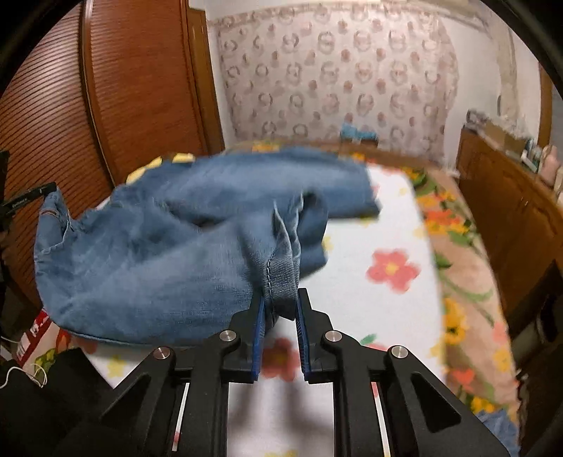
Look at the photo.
The camera's distance to pixel (x=381, y=375) comes out to 6.1 centimetres.
Of the two, pixel (x=325, y=344) and pixel (x=188, y=65), the farther is pixel (x=188, y=65).
From the camera's viewpoint, the farther of pixel (x=171, y=121) and pixel (x=245, y=108) is pixel (x=245, y=108).
The z-distance from the camera to pixel (x=360, y=351) is 6.6 centimetres.
As the crow flies, pixel (x=188, y=65) to pixel (x=171, y=121) is 46.4 centimetres.
